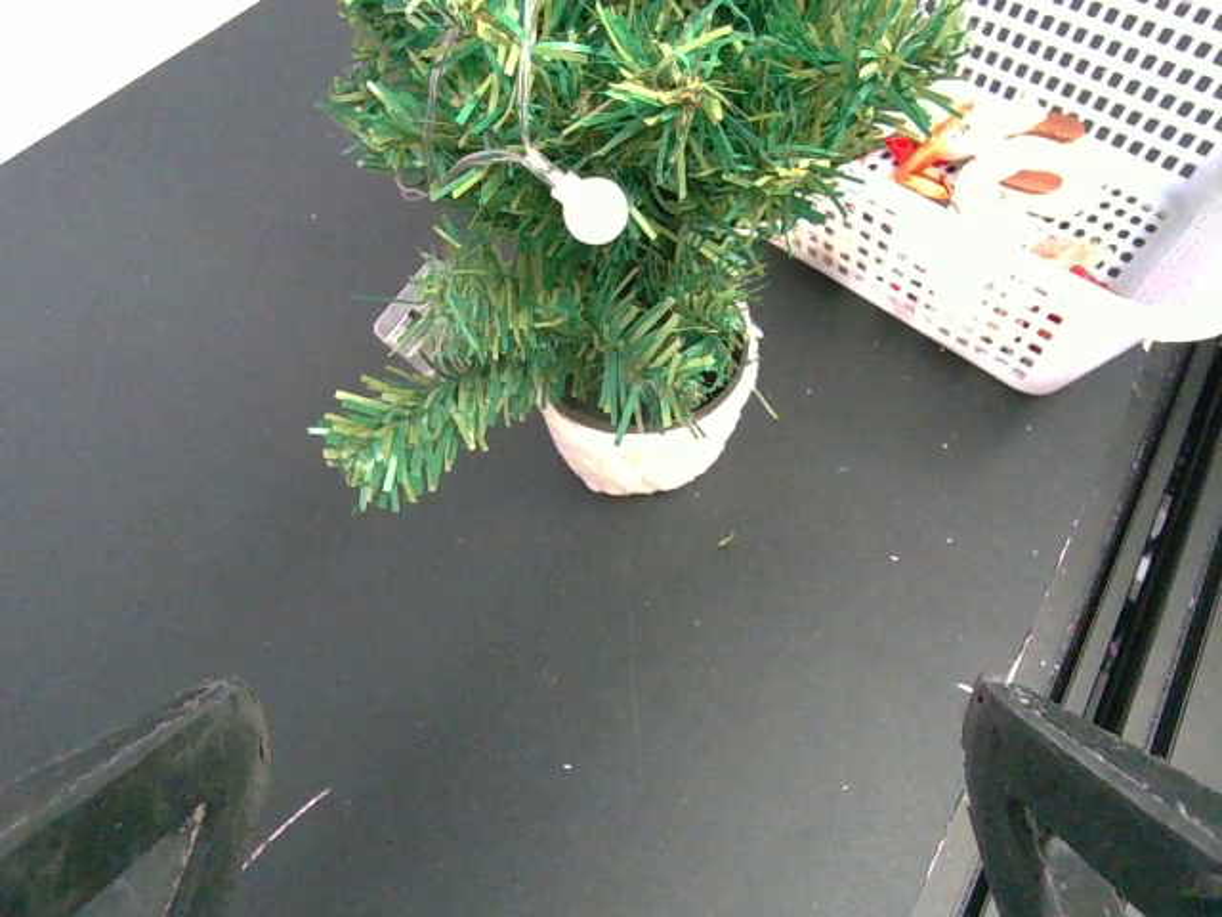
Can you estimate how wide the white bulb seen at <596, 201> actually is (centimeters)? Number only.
1.5
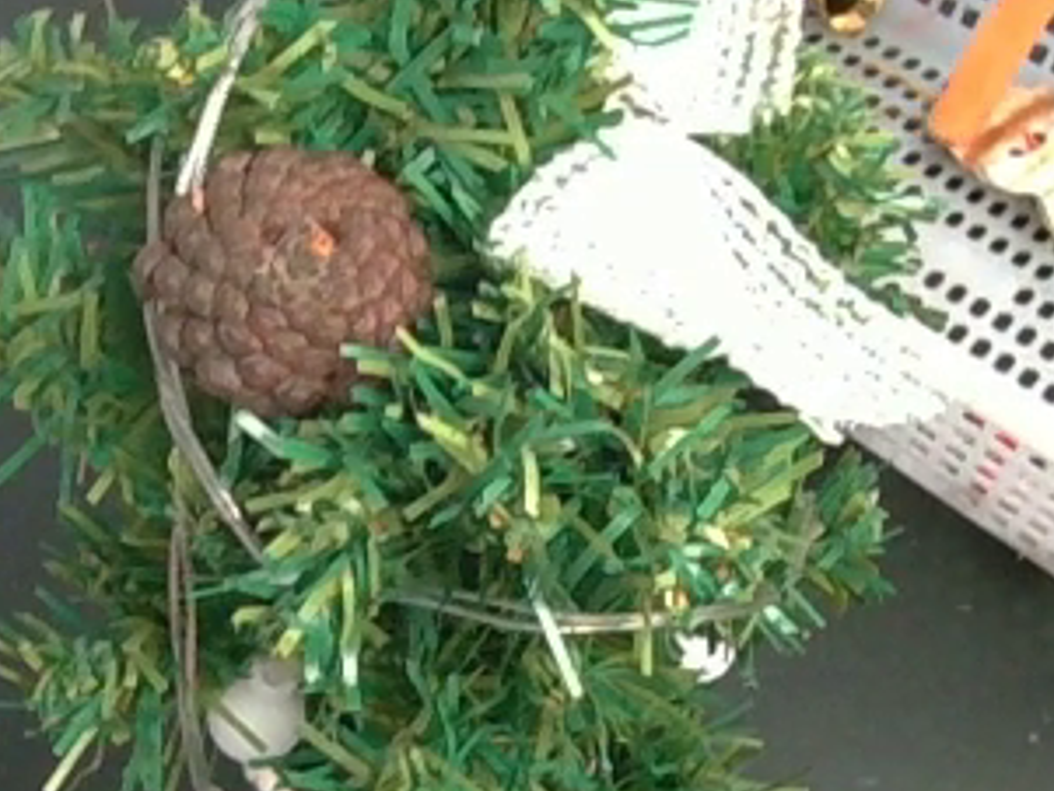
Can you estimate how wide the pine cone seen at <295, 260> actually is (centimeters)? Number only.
3.7
